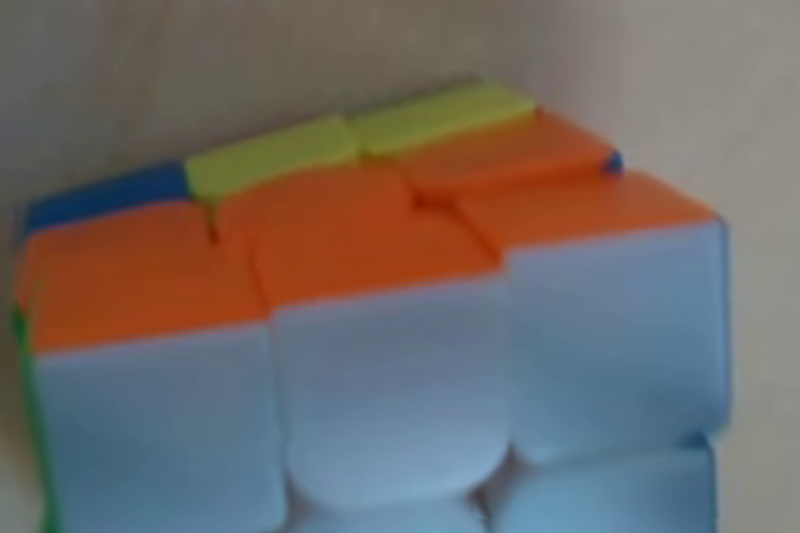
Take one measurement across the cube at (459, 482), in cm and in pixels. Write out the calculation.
Real size ~ 5.1 cm
Edges: (49, 520), (714, 459)
Size in the image = sqrt((714 - 49)**2 + (520 - 459)**2) = 668 px
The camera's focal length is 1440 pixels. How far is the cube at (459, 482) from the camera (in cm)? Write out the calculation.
Depth = focal length * real size / size in the image = 1440 * 5.1 / 668 = 11.0 cm
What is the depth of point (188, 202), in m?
0.138
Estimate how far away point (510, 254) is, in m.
0.104
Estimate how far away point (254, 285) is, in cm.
11.1
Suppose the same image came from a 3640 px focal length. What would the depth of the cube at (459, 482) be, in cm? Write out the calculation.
Depth = focal length * real size / size in the image = 3640 * 5.1 / 668 = 27.8 cm
